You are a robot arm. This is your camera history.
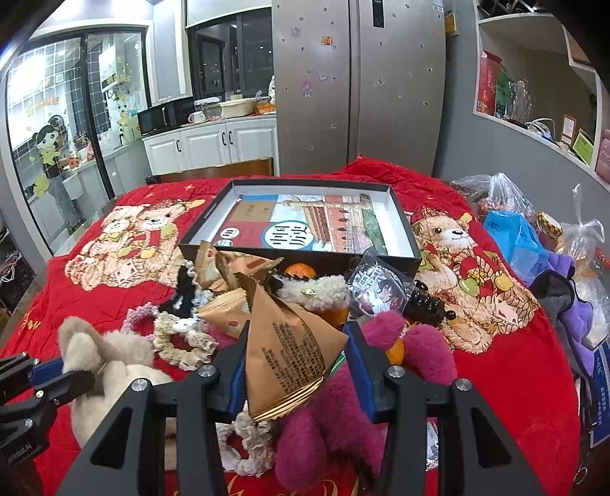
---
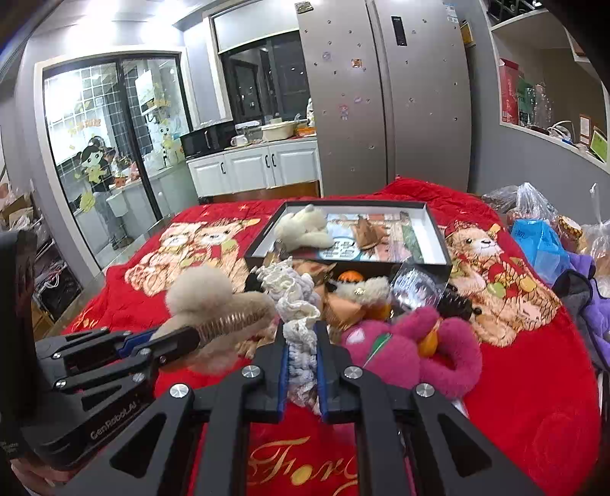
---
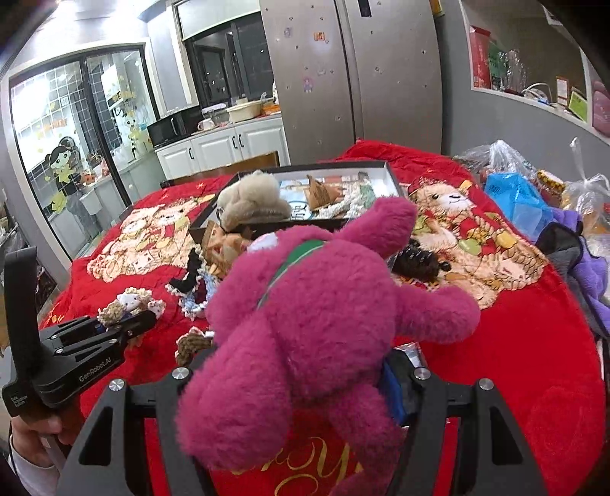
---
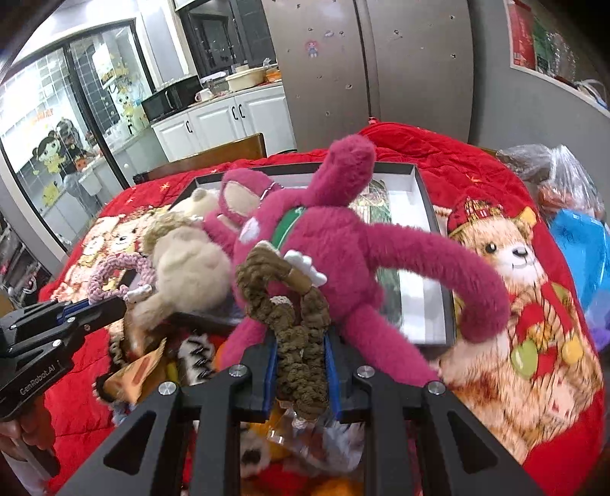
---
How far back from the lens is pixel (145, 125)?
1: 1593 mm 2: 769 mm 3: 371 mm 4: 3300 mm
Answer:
1: 1593 mm
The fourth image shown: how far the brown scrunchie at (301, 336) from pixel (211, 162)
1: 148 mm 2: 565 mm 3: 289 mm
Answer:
2: 565 mm
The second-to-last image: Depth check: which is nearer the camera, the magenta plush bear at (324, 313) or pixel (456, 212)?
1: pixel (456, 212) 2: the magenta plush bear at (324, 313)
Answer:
2: the magenta plush bear at (324, 313)
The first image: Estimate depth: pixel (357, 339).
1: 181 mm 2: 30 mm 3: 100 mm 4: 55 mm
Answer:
3: 100 mm
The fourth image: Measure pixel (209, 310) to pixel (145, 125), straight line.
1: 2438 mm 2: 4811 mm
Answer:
1: 2438 mm
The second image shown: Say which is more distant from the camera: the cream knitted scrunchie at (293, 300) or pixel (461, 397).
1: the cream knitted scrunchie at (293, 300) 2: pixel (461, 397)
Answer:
2: pixel (461, 397)
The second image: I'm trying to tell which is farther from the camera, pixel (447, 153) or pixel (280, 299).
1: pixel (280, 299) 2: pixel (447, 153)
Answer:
2: pixel (447, 153)
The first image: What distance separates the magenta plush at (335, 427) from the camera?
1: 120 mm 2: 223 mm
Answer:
1: 120 mm
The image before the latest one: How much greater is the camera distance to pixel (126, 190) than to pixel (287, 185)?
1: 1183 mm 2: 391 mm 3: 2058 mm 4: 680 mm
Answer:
1: 1183 mm
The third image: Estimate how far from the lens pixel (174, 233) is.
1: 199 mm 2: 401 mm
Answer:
2: 401 mm
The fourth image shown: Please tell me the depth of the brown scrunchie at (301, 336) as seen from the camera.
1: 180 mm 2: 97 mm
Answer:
2: 97 mm
